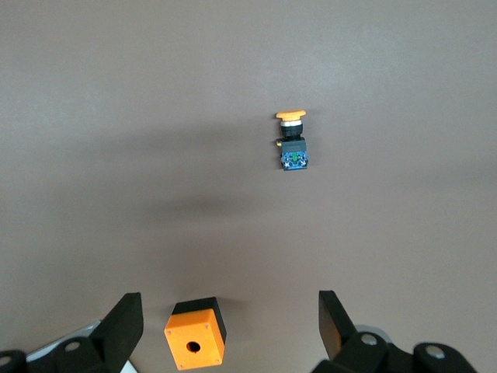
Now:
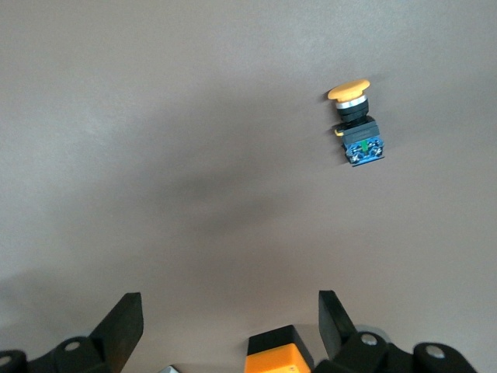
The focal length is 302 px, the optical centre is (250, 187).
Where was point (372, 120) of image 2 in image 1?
[303, 139]
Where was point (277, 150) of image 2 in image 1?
[232, 147]
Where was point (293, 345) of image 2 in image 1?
[211, 310]
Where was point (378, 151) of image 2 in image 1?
[303, 163]
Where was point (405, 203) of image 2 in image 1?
[319, 210]
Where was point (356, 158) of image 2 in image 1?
[287, 164]
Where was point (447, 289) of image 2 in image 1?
[339, 285]
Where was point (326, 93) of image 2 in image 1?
[276, 113]
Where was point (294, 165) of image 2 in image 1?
[243, 161]
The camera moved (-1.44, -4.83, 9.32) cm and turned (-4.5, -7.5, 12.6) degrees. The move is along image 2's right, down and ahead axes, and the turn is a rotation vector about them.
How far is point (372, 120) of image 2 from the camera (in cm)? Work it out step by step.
In image 1: (303, 139)
Lens distortion: small
Without the rotation = (303, 139) rotated by (4.5, 7.5, -12.6) degrees = (331, 97)
Shift in x = 331 - 372 = -41 px
Pixels from centre = 331 - 250 = 81 px
Depth = (focal length × move right - pixels from centre × move ahead) / shift = (302 × (-1.44) - 81 × 9.32) / (-41) = (-434.88 - 754.92) / (-41) = -1189.8 / (-41) = 29.0 cm
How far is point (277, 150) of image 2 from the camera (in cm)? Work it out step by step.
In image 1: (232, 147)
Lens distortion: small
Without the rotation = (232, 147) rotated by (4.5, 7.5, -12.6) degrees = (260, 123)
Shift in y = 123 - 150 = -27 px
Pixels from centre = 123 - 187 = -64 px
Depth = (focal length × move down - pixels from centre × move ahead) / shift = (302 × (-4.83) - (-64) × 9.32) / (-27) = (-1458.66 - (-596.48)) / (-27) = -862.18 / (-27) = 31.9 cm
